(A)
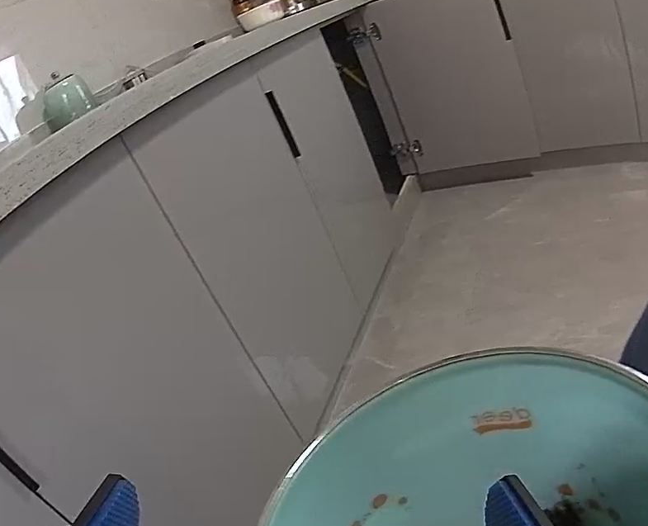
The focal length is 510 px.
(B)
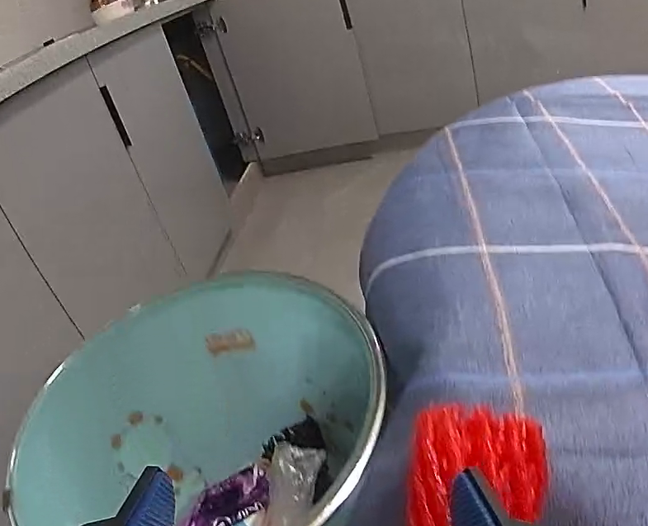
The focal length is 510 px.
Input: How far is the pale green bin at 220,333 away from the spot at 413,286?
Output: Roughly 16.3 cm
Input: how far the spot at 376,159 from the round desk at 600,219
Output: Roughly 167.5 cm
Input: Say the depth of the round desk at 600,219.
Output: Roughly 27.3 cm
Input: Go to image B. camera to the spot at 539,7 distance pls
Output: Roughly 150.0 cm
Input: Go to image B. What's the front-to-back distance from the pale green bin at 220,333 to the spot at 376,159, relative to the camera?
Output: Roughly 155.1 cm
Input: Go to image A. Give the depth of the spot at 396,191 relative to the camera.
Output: Roughly 182.4 cm
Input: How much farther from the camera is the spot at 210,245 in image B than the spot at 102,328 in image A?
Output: 85.5 cm
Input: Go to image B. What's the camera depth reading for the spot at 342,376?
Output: Roughly 32.0 cm
